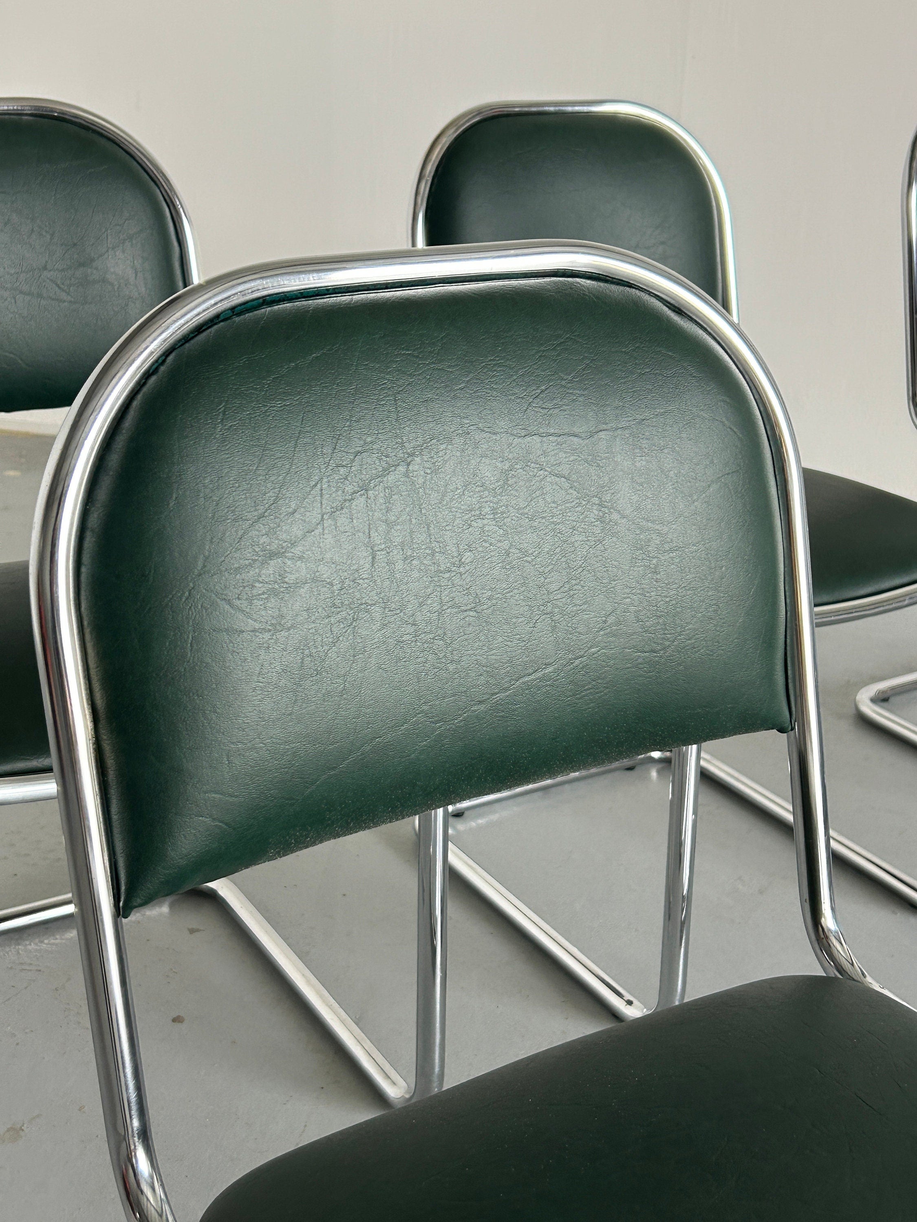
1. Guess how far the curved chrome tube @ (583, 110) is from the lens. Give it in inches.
Roughly 81.9 in.
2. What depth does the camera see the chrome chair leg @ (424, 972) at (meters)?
Maybe 1.643 m.
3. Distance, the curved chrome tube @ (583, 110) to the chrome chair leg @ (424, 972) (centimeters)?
Approximately 99.6 cm.
